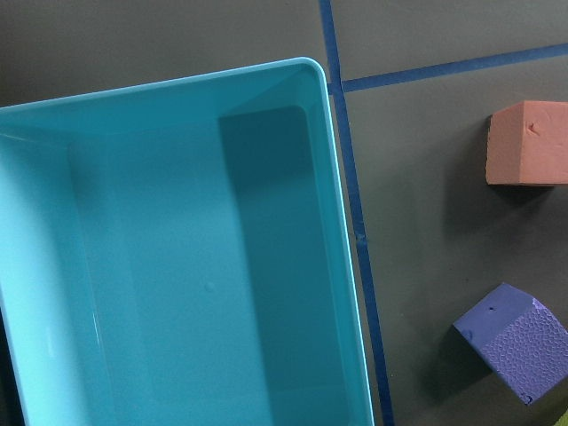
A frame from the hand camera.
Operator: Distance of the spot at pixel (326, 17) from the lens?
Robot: 35.9 cm
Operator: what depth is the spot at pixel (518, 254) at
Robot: 37.0 cm
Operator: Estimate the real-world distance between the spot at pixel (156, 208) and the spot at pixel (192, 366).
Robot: 15.1 cm
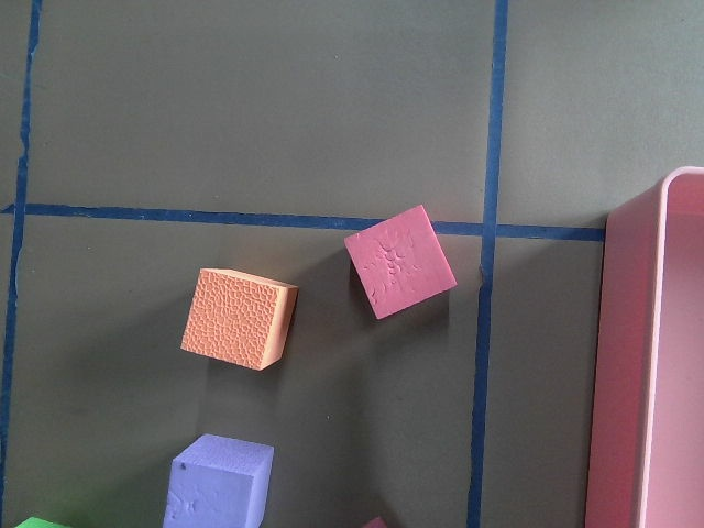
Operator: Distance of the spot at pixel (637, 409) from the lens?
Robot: 30.4 cm
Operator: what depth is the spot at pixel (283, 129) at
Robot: 42.1 cm
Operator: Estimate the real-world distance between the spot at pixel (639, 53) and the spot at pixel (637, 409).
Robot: 27.2 cm
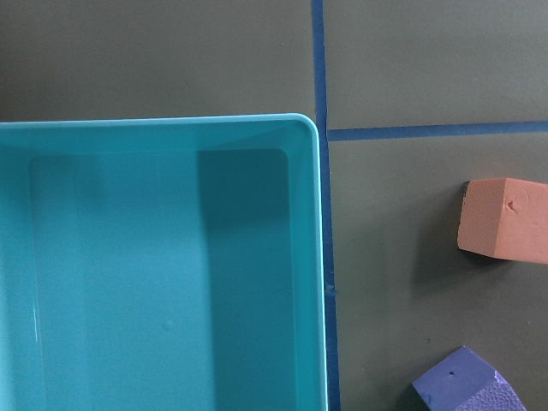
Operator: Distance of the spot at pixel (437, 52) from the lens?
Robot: 34.8 cm
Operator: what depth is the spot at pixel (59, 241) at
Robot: 33.7 cm
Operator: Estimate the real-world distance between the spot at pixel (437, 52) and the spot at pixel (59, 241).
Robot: 36.4 cm
